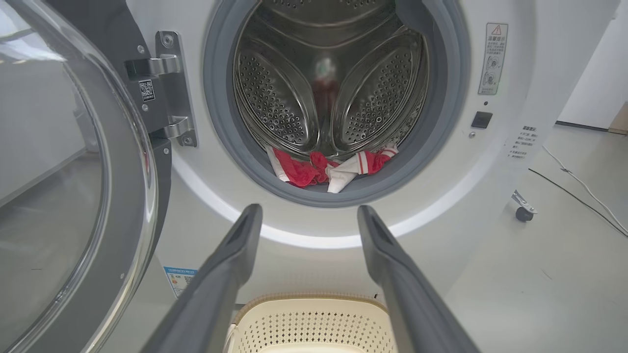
<question>What's the range from the camera to the surface at (149, 322)?</question>
<answer>around 0.485 m</answer>
<question>Can you estimate how far the surface at (190, 194) is from the surface at (78, 300)?</question>
<answer>around 0.183 m</answer>
<question>Which is nearest the camera out of the surface at (190, 194) and the surface at (435, 59)?</question>
<answer>the surface at (435, 59)</answer>
<question>So how far is the surface at (443, 61) from the surface at (435, 59)?</question>
<answer>around 0.017 m</answer>
<question>How far into the scene is the surface at (443, 26), counting from the camera?</question>
<answer>around 0.245 m</answer>
